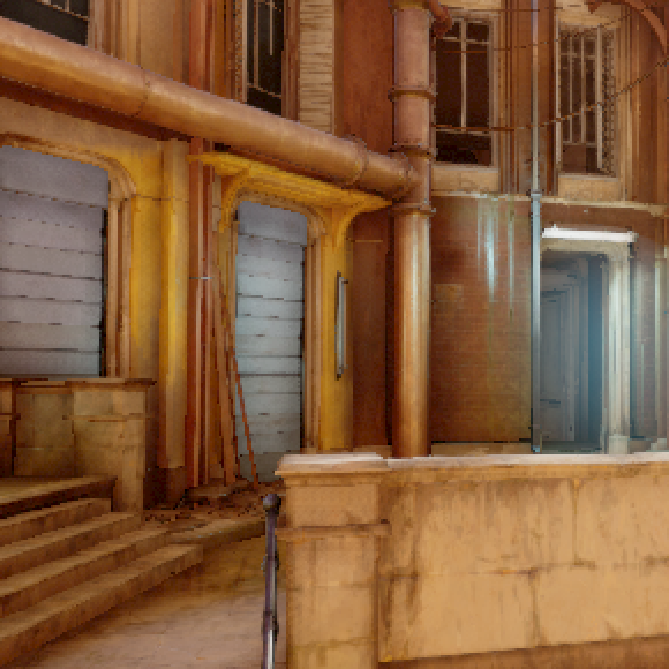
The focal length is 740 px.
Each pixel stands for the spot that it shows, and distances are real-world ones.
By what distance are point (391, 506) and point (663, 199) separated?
996 centimetres

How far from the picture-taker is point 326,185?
10.5m

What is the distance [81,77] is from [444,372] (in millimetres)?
6534

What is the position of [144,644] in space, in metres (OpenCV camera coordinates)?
(-1.13, 1.95, 4.93)

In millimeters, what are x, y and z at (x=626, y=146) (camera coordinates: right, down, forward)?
(5242, -3368, 12476)

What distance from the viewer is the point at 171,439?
9337mm

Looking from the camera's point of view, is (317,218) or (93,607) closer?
(93,607)

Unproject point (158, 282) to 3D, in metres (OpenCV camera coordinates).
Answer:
(-2.01, -0.62, 9.55)

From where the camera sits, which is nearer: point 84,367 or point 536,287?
point 84,367

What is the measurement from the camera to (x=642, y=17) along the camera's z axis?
39.7ft

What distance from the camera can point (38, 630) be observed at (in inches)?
198

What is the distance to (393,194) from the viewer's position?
11.1m

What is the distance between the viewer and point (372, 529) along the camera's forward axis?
13.9ft

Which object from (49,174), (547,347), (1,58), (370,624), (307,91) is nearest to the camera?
(370,624)

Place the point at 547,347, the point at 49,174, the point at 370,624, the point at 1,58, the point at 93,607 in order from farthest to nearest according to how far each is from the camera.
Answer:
1. the point at 547,347
2. the point at 49,174
3. the point at 1,58
4. the point at 93,607
5. the point at 370,624

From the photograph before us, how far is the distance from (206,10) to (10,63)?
3089 millimetres

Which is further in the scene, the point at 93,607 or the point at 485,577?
the point at 93,607

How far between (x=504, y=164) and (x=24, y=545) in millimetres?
9246

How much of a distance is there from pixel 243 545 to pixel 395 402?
4.13 metres

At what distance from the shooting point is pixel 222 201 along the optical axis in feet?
32.9

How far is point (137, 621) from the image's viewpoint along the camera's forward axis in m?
5.41

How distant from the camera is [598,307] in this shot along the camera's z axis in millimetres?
14032

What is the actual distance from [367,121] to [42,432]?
6.67m
